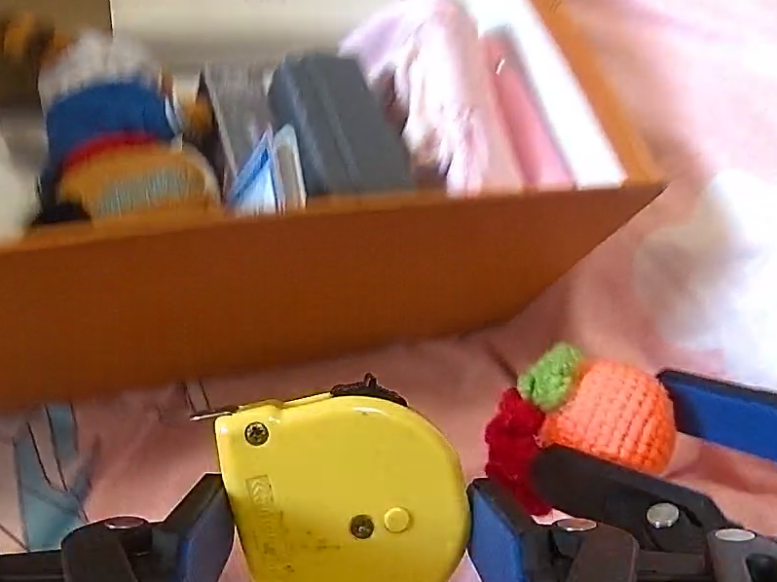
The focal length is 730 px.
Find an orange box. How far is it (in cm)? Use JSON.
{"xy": [160, 322], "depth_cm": 21.1}
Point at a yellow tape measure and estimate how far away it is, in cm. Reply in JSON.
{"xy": [343, 516], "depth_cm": 13.2}
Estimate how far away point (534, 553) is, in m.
0.106
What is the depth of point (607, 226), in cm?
25.3
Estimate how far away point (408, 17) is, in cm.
27.0
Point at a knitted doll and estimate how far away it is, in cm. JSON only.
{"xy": [119, 135], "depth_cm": 24.5}
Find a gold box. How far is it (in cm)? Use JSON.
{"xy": [41, 0], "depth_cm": 26.5}
